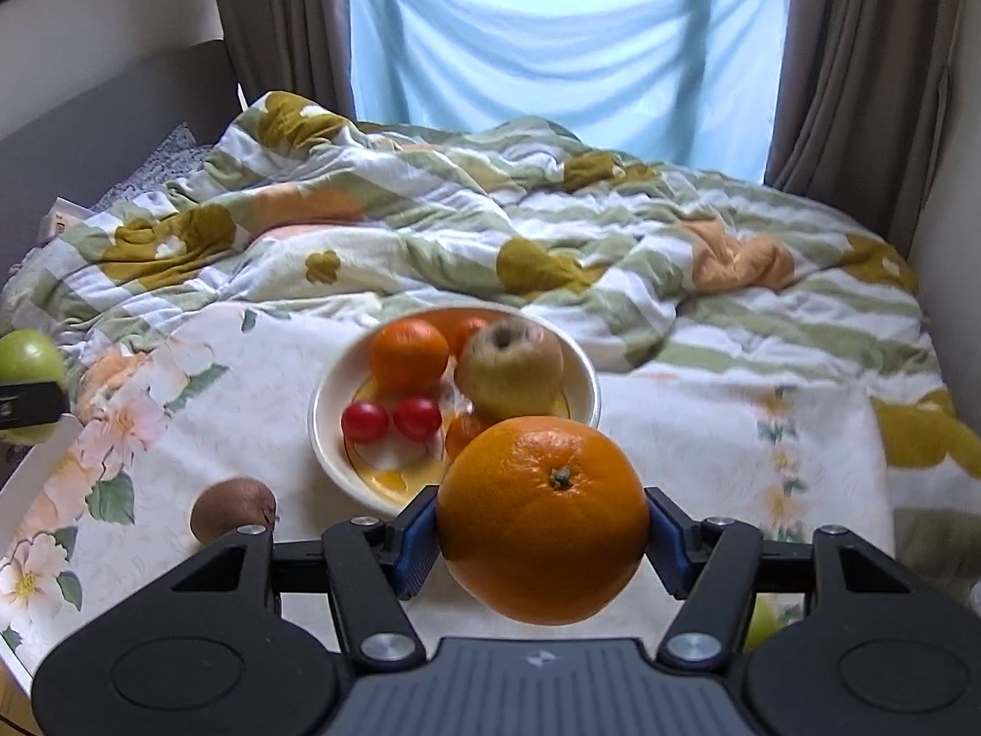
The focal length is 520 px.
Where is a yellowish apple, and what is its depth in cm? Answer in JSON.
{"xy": [510, 366], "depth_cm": 31.9}
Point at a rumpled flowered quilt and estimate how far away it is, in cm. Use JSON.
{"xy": [462, 224], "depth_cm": 87.7}
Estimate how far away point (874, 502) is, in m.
0.299
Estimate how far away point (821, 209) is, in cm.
108.4
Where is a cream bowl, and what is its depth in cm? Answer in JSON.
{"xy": [336, 433], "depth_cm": 33.5}
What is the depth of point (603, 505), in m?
0.110
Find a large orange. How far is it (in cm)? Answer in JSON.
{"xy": [542, 520], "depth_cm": 10.7}
